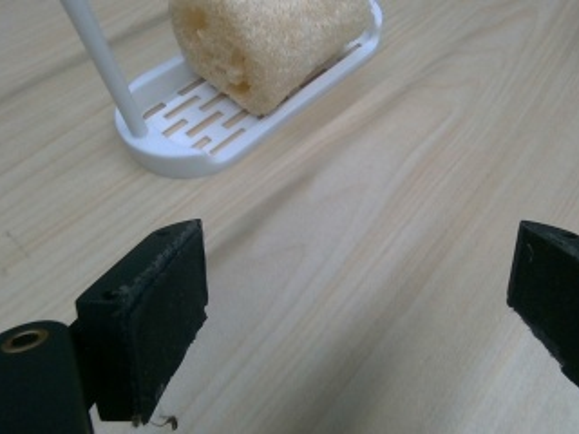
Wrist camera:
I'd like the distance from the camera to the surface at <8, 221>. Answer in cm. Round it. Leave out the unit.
18
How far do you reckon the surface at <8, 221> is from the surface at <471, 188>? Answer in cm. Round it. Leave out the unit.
21
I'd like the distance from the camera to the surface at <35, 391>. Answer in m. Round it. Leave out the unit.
0.05
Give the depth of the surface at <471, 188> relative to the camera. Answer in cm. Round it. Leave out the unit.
18
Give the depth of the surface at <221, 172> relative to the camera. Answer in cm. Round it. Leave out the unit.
19
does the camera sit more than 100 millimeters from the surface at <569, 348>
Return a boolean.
False
